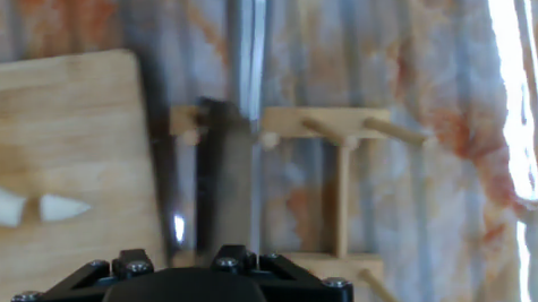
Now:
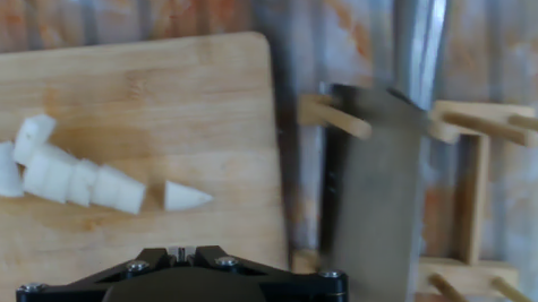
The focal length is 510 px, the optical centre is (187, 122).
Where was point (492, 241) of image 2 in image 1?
[362, 235]
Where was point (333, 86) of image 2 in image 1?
[200, 97]
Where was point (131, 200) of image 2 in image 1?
[8, 214]
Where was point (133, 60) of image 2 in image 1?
[6, 80]
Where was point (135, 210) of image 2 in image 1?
[14, 223]
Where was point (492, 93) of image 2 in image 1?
[352, 98]
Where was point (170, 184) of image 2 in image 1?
[47, 197]
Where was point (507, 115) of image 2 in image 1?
[363, 119]
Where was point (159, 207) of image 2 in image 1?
[36, 219]
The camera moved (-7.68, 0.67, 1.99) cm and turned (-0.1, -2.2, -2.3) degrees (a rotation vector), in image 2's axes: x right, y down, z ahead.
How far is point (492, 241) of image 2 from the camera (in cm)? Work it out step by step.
In image 1: (362, 235)
Lens distortion: small
With the camera's turn undone = (362, 235) rotated by (0.1, 2.2, 2.3) degrees = (379, 243)
Disparity in x = 379 - 492 = -113 px
Pixels from centre = 379 - 187 = 192 px
Depth = (focal length × move right - pixels from centre × move ahead) / disparity = (510 × (-7.68) - 192 × 1.99) / (-113) = (-3916.8 - 382.08) / (-113) = -4298.88 / (-113) = 38.0 cm
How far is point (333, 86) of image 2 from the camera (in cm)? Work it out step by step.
In image 1: (200, 97)
Lens distortion: small
With the camera's turn undone = (200, 97) rotated by (0.1, 2.2, 2.3) degrees = (221, 97)
Disparity in x = 221 - 333 = -112 px
Pixels from centre = 221 - 187 = 34 px
Depth = (focal length × move right - pixels from centre × move ahead) / disparity = (510 × (-7.68) - 34 × 1.99) / (-112) = (-3916.8 - 67.66) / (-112) = -3984.46 / (-112) = 35.6 cm
